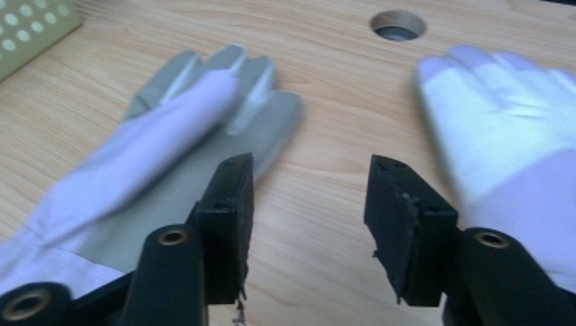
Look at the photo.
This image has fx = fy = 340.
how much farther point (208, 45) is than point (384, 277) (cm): 12.9
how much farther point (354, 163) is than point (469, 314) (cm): 15.7
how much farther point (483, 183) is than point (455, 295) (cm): 10.5
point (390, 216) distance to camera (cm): 8.5
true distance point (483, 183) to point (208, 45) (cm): 24.7
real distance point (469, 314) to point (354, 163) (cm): 15.9
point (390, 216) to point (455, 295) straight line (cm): 2.3
